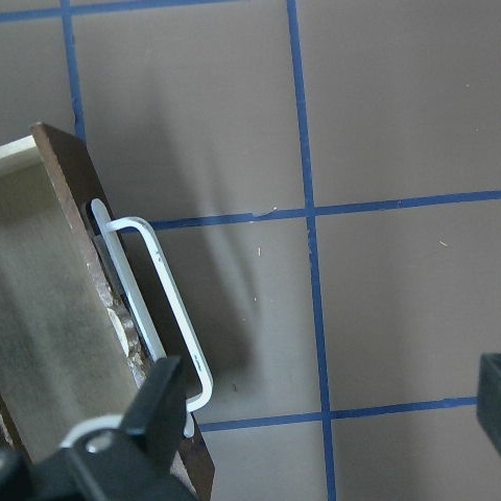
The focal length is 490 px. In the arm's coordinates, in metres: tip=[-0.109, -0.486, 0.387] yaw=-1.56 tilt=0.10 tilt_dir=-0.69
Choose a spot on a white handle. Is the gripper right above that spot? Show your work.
White handle: at (110, 227)
Spot straight below the gripper: (291, 239)
Error right in the image ≈ -0.145 m
Error up in the image ≈ 0.031 m
Image right, in the arm's axes = (cos(yaw), sin(yaw)) = (cos(-1.56), sin(-1.56)) = (0.011, -1.000)
Image up, in the arm's axes = (-sin(yaw), cos(yaw)) = (1.000, 0.011)
Move = error right · image right + error up · image up = -0.145 · (0.011, -1.000) + 0.031 · (1.000, 0.011) = (0.029, 0.145) m
Target = tip + move = (-0.109, -0.486) + (0.029, 0.145) = (-0.080, -0.341) m
Length of the move = √(0.029² + 0.145²) = 0.148 m
Lined up (within 0.02 m)? 0.148 ≥ 0.02, so no
